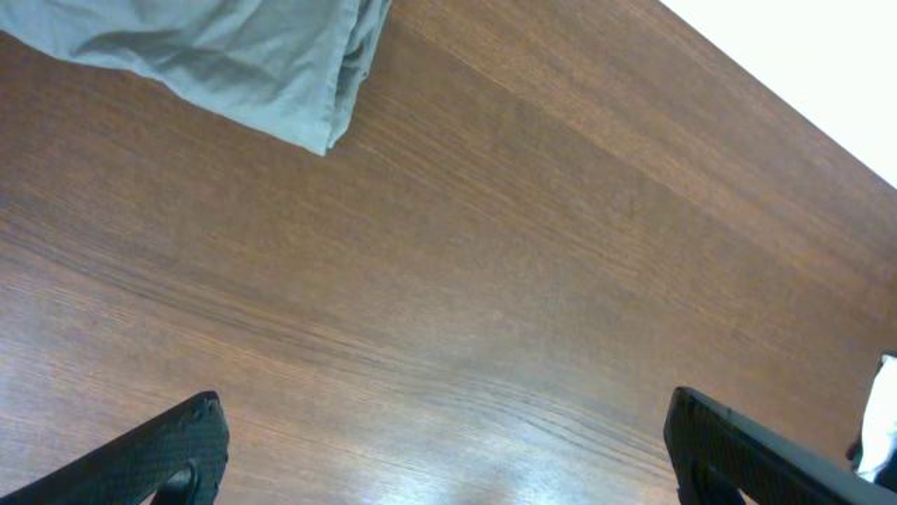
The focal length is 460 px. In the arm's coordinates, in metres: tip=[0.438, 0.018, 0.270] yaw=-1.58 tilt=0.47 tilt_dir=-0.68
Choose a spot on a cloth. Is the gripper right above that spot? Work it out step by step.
Cloth: pixel (262, 58)
Going straight down, the gripper lands at: (341, 262)
Error right in the image ≈ -0.052 m
Error up in the image ≈ 0.143 m
Image right, in the arm's axes = (cos(yaw), sin(yaw)) = (cos(-1.58), sin(-1.58)) = (-0.009, -1.000)
Image up, in the arm's axes = (-sin(yaw), cos(yaw)) = (1.000, -0.009)
Move = error right × image right + error up × image up = -0.052 × (-0.009, -1.000) + 0.143 × (1.000, -0.009) = (0.143, 0.051) m
New position = tip + move = (0.438, 0.018) + (0.143, 0.051) = (0.581, 0.069) m
Length of the move = √(0.143² + 0.051²) = 0.152 m
Lined up (within 0.02 m)? 0.152 ≥ 0.02, so no
